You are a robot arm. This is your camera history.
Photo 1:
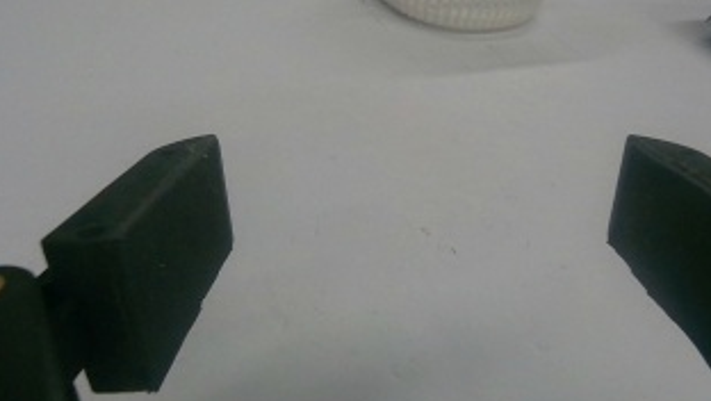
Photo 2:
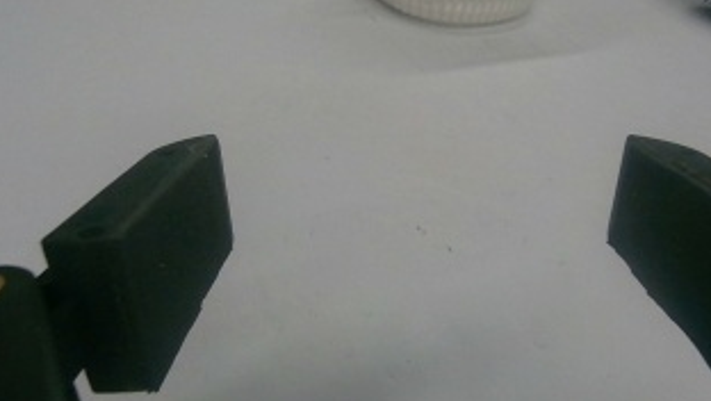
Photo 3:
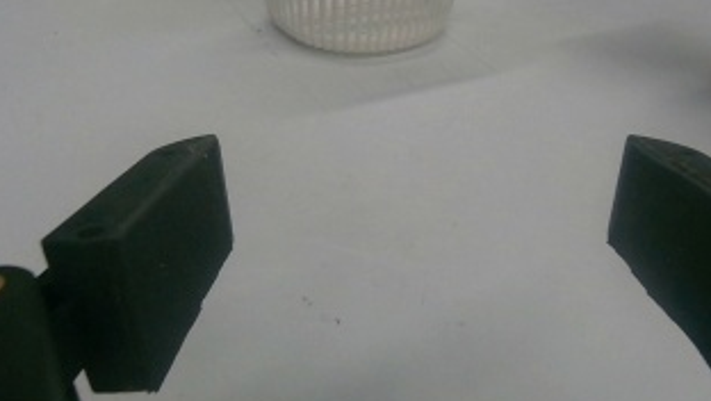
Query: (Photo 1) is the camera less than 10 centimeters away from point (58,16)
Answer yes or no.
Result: No.
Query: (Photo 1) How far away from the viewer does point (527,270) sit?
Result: ~18.7 centimeters.
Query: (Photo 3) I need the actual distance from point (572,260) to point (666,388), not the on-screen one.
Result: ~5.8 centimeters.
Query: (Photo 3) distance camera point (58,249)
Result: ~6.9 centimeters.
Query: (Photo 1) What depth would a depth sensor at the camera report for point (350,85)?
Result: ~26.5 centimeters.
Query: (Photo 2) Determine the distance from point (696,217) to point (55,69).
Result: ~27.2 centimeters.
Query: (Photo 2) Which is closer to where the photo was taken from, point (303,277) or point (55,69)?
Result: Point (303,277).
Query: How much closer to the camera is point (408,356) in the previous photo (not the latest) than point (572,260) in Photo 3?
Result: 4.5 centimeters.
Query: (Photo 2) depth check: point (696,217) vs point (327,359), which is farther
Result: Point (327,359).
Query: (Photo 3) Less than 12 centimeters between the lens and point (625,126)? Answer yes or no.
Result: No.
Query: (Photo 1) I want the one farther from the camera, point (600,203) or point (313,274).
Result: Point (600,203).
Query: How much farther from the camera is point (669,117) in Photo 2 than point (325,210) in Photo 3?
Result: 5.5 centimeters.
